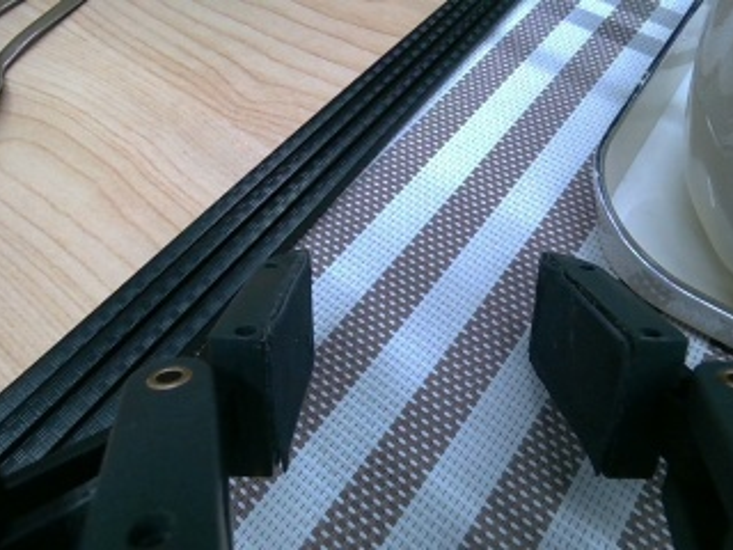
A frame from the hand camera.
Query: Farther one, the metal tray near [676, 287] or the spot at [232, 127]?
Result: The spot at [232, 127].
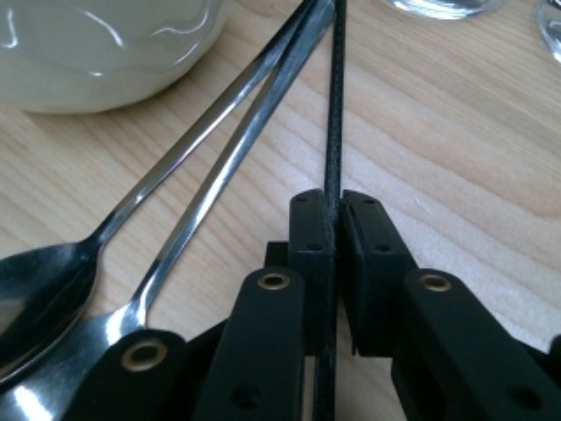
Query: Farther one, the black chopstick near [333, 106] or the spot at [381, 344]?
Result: The black chopstick near [333, 106].
